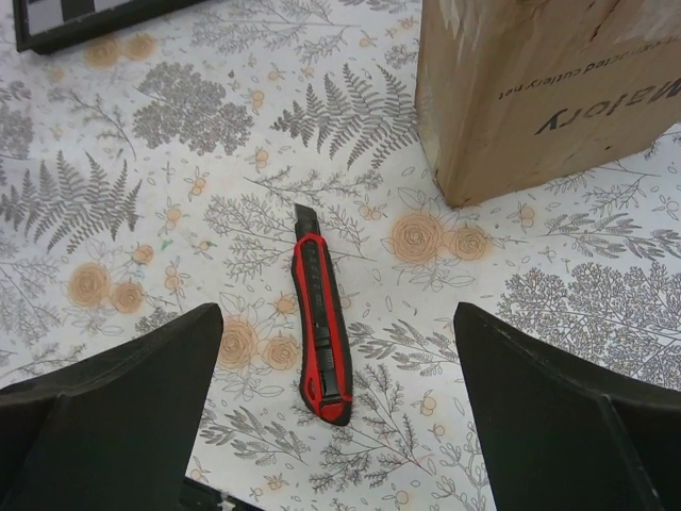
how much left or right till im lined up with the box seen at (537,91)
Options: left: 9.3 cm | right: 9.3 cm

right: 9.3 cm

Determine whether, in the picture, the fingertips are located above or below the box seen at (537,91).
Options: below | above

below

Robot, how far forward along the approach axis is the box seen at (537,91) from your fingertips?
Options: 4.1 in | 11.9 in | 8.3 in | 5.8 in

4.1 in

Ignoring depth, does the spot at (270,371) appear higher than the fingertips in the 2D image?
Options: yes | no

no

